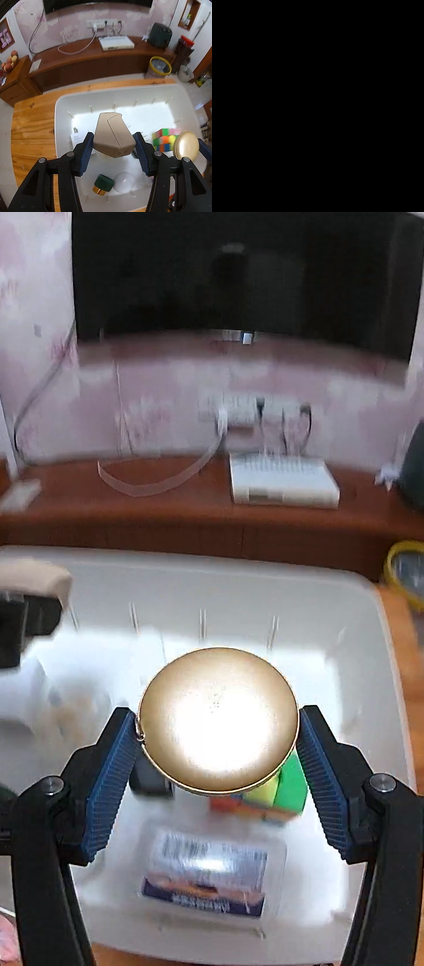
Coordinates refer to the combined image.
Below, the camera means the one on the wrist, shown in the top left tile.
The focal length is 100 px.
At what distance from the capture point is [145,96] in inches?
9.15

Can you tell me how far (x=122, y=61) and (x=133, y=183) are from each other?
0.976 metres

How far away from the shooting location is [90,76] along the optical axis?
3.391ft

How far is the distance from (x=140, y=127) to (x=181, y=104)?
0.130m

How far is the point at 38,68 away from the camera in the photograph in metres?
0.755

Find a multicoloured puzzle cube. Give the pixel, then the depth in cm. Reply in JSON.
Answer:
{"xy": [163, 138], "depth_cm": 17.6}

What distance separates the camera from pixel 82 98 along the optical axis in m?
0.199

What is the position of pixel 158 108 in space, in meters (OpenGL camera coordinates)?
(0.153, -0.006, -0.264)

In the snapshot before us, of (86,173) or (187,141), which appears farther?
(86,173)

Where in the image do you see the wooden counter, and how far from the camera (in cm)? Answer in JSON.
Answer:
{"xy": [31, 130], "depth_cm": 23.2}

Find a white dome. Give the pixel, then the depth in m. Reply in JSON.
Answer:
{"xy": [124, 183], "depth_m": 0.180}

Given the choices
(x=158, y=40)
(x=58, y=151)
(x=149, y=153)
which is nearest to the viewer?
(x=149, y=153)

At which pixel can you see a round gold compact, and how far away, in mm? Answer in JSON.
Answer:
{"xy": [186, 145], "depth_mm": 89}

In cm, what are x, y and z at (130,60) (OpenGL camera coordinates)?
(24.1, 46.1, -91.9)

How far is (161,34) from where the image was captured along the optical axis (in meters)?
0.729

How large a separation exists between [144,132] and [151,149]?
0.555 ft

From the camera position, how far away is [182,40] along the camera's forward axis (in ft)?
2.409

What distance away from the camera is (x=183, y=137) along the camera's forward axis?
0.313 feet

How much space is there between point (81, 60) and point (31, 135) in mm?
739

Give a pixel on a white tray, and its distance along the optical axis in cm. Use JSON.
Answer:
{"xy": [61, 130], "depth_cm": 17.3}

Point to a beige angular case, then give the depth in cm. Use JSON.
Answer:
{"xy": [114, 138], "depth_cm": 9.6}

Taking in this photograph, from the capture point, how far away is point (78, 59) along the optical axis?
30.54 inches

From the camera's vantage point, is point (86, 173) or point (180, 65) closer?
point (86, 173)
